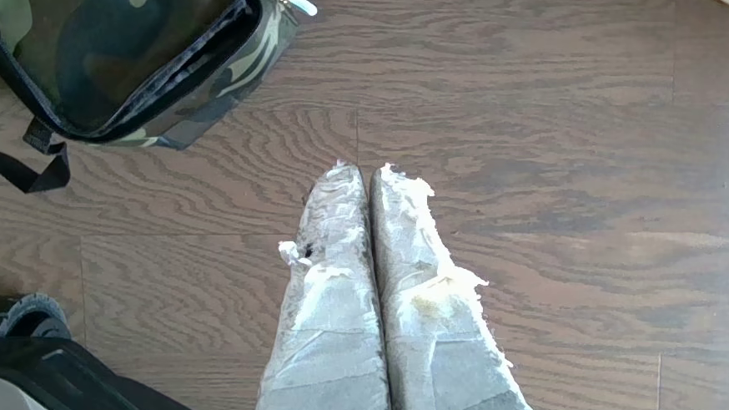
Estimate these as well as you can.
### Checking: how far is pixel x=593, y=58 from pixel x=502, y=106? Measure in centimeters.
around 10.1 cm

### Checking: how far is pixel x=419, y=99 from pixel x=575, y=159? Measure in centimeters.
around 16.9 cm

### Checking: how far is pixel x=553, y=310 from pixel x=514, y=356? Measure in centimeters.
around 6.4 cm

